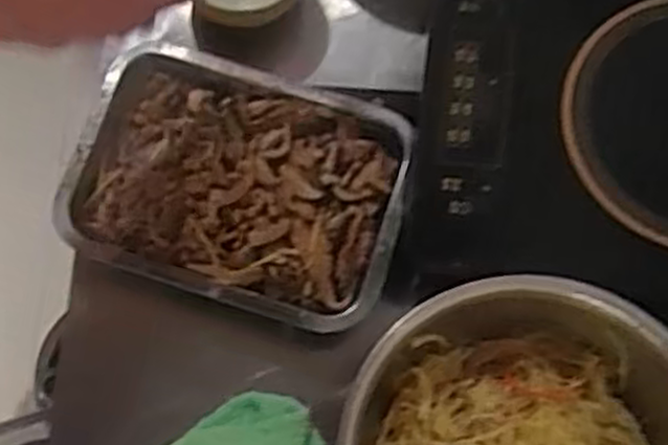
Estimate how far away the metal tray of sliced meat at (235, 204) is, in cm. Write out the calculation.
Opposite edges: (83, 137), (397, 239)
Physical size ≈ 25.7 cm
Size in pixels = √((397 − 83)² + (239 − 137)²) = 330 px
Focal length ≈ 820 px
Distance = focal length × physical size ÷ size in pixels = 820 × 25.7 ÷ 330 = 63.9 cm
